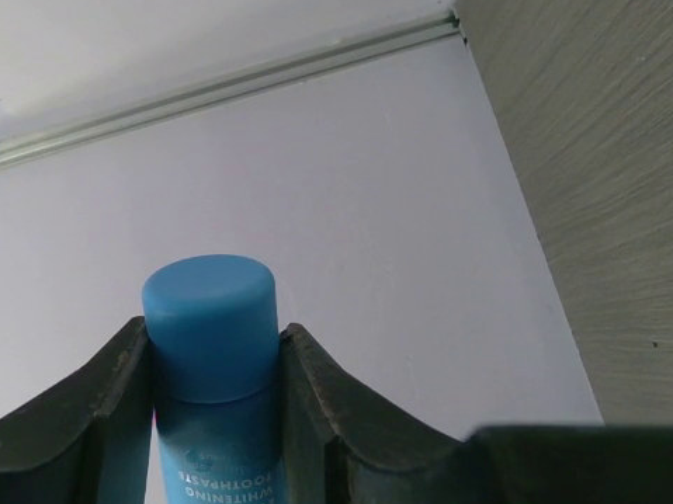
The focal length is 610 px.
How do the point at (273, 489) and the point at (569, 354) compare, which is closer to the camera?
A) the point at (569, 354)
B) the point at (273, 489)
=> B) the point at (273, 489)
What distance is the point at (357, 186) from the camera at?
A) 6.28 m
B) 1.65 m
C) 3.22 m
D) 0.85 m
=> D) 0.85 m
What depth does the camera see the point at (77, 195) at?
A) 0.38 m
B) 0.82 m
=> B) 0.82 m
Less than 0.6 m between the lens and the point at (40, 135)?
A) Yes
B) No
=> B) No
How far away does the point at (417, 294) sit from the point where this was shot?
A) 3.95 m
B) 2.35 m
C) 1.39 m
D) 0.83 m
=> D) 0.83 m
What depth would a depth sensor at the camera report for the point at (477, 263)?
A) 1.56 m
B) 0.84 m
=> B) 0.84 m
